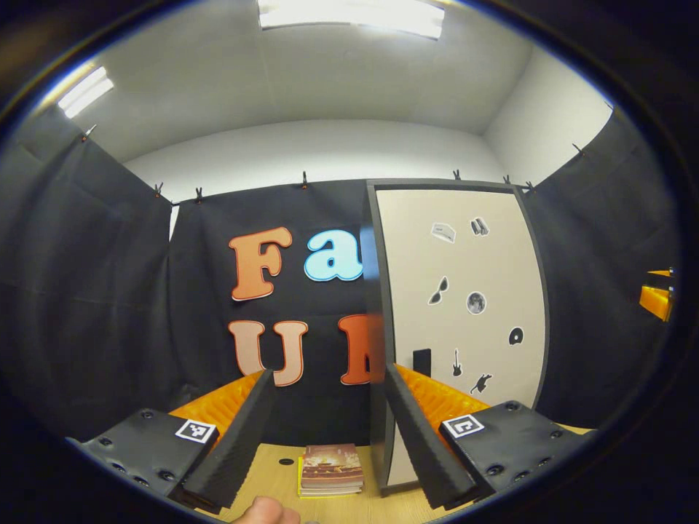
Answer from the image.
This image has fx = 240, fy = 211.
closer to viewer the point at (180, 155) vs the dark handle @ (421, 361): the dark handle @ (421, 361)
closer to viewer the point at (163, 227) vs the beige door @ (457, 291): the beige door @ (457, 291)
closer to viewer the point at (491, 306) vs the point at (303, 266): the point at (491, 306)
closer to viewer the point at (196, 221) vs the point at (258, 359): the point at (258, 359)
estimated depth of the point at (223, 185): 155.6 centimeters
3D distance between the dark handle @ (421, 361) and the beige door @ (457, 291): 15.3 centimeters
